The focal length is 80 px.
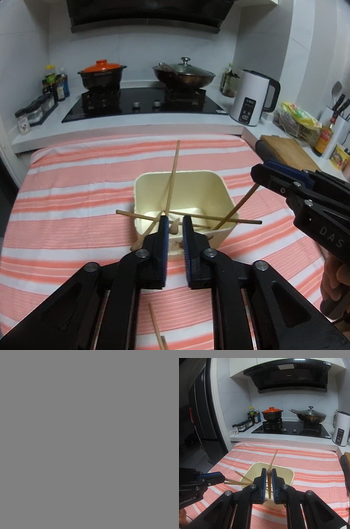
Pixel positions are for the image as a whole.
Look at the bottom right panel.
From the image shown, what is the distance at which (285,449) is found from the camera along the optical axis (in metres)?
0.557

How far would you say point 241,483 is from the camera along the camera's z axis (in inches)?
9.00

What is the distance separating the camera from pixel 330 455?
1.347 feet

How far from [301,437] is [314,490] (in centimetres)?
42.3

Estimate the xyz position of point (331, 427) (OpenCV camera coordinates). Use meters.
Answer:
(0.781, -0.200, 0.696)

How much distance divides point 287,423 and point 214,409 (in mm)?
830

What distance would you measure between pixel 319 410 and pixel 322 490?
0.973 meters

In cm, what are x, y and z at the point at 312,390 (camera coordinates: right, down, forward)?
(58.7, -68.2, 71.9)

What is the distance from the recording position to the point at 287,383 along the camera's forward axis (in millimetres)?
719

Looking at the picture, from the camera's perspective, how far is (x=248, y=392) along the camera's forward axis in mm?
1052

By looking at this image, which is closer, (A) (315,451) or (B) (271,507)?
(B) (271,507)

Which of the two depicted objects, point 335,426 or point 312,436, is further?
point 312,436

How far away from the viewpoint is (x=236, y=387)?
0.820 metres

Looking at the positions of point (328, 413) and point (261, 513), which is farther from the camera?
point (328, 413)

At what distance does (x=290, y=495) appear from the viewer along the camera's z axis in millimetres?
60

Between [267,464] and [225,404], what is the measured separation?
80.6 cm

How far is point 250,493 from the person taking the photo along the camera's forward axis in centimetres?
6.7
